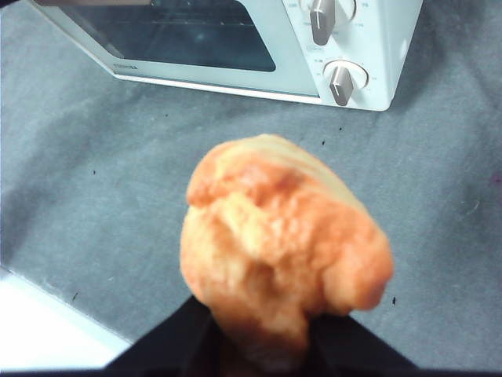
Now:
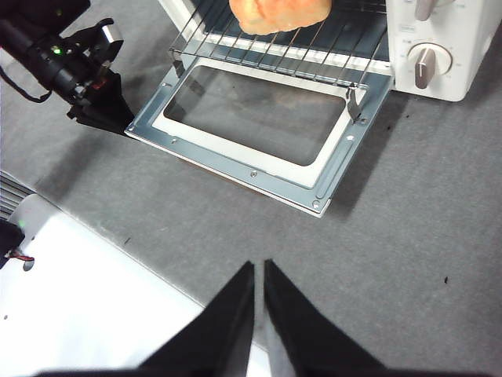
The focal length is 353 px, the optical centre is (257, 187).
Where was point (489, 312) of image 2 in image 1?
[441, 331]
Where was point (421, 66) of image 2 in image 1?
[336, 86]
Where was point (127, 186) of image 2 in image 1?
[69, 236]
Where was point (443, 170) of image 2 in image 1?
[380, 183]
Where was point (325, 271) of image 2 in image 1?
hidden
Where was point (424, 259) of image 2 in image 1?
hidden
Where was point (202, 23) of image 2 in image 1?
[121, 52]
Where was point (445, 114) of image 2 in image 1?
[376, 122]
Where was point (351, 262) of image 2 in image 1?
hidden
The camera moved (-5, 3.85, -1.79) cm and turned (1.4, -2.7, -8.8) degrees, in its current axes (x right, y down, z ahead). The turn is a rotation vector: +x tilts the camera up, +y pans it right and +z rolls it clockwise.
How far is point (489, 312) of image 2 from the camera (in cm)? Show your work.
Match in image 1: (441, 331)
Lens distortion: small
With the camera's turn undone = (441, 331) rotated by (-1.4, 2.7, 8.8) degrees = (439, 374)
Disparity in y = 374 - 312 = 62 px
Pixels from centre = 374 - 187 = 187 px
Depth = (focal length * move down - pixels from centre * move ahead) / disparity = (353 * 3.85 - 187 * (-1.79)) / 62 = (1359.05 - (-334.73)) / 62 = 1693.78 / 62 = 27.3 cm
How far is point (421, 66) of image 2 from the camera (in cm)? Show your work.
Match in image 1: (336, 86)
Lens distortion: small
With the camera's turn undone = (336, 86) rotated by (-1.4, 2.7, 8.8) degrees = (367, 109)
Disparity in x = 367 - 421 = -54 px
Pixels from centre = 367 - 257 = 110 px
Depth = (focal length * move right - pixels from centre * move ahead) / disparity = (353 * (-5) - 110 * (-1.79)) / (-54) = (-1765 - (-196.9)) / (-54) = -1568.1 / (-54) = 29.0 cm
